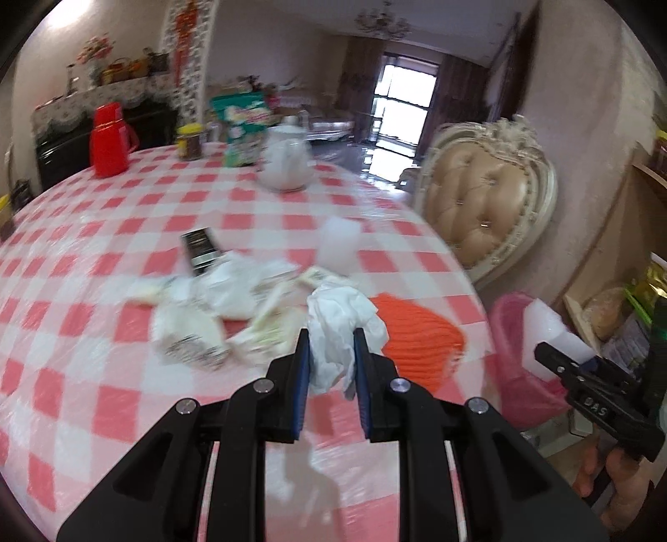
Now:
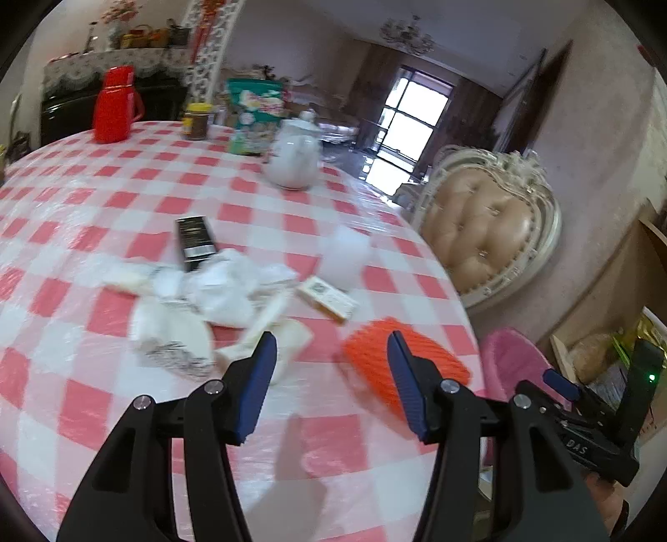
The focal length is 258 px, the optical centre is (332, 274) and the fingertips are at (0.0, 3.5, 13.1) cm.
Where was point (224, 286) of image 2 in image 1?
[227, 283]
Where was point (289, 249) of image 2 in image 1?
[290, 245]
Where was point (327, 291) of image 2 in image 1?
[327, 277]
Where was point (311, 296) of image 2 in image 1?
[311, 284]
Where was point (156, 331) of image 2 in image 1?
[174, 331]
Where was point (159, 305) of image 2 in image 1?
[175, 309]
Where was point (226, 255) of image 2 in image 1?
[228, 257]
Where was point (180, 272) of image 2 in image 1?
[190, 279]
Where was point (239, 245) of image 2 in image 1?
[243, 249]
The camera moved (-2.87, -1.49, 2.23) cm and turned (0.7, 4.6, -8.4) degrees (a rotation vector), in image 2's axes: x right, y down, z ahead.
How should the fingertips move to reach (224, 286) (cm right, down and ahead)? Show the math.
In image 1: (227, 283)
Lens distortion: small
With the camera's turn undone = (227, 283) rotated by (-0.7, -4.6, 8.4) degrees = (202, 269)
Disparity in x = 202 - 224 = -22 px
Pixels from centre = 202 - 332 = -130 px
Depth = (focal length × move right - pixels from centre × move ahead) / disparity = (258 × (-2.87) - (-130) × 2.23) / (-22) = (-740.46 - (-289.9)) / (-22) = -450.56 / (-22) = 20.5 cm
Right of the camera ≈ -9.2 cm
Down from the camera ≈ 1.0 cm
Offset = (right, down, depth) - fingertips = (-9.2, 1.0, 20.5) - (0.0, 3.5, 13.1) = (-9.2, -2.5, 7.4) cm
Between the fingers? no
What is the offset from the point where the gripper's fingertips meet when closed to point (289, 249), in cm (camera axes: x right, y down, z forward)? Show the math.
In image 1: (290, 245)
Lens distortion: small
With the camera's turn undone = (290, 245) rotated by (-0.7, -4.6, 8.4) degrees = (273, 240)
Disparity in x = 273 - 289 = -16 px
Pixels from centre = 273 - 332 = -59 px
Depth = (focal length × move right - pixels from centre × move ahead) / disparity = (258 × (-2.87) - (-59) × 2.23) / (-16) = (-740.46 - (-131.57)) / (-16) = -608.89 / (-16) = 38.1 cm
Right of the camera ≈ -6.5 cm
Down from the camera ≈ -3.7 cm
Offset = (right, down, depth) - fingertips = (-6.5, -3.7, 38.1) - (0.0, 3.5, 13.1) = (-6.5, -7.2, 25.0) cm
Between the fingers? no
